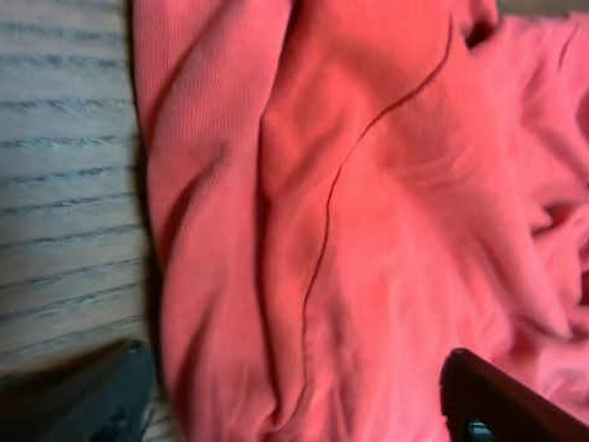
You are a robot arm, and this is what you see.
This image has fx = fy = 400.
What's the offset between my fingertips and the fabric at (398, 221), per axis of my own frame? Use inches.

right by 1.5 in / up by 0.2 in / forward by 2.6 in

